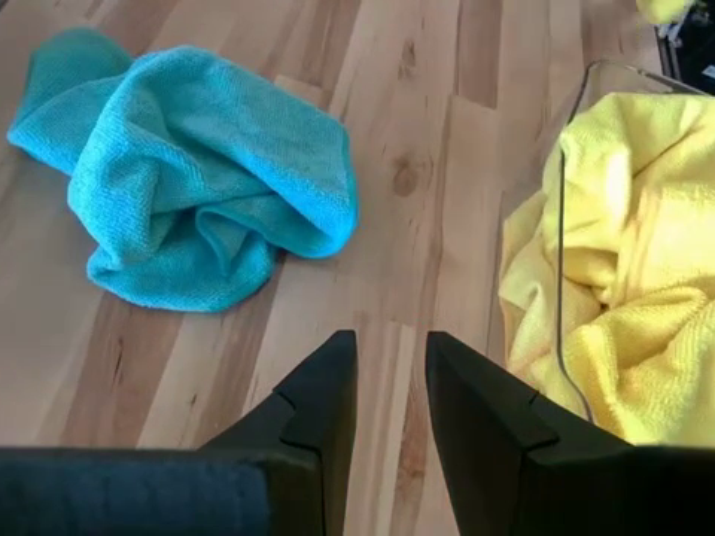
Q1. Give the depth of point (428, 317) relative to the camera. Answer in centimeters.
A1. The camera is 30.0cm from point (428, 317).

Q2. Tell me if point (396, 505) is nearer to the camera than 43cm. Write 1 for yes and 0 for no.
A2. 1

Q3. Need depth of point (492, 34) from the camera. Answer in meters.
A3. Approximately 0.445m.

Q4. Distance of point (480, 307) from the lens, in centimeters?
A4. I'd say 31.4cm.

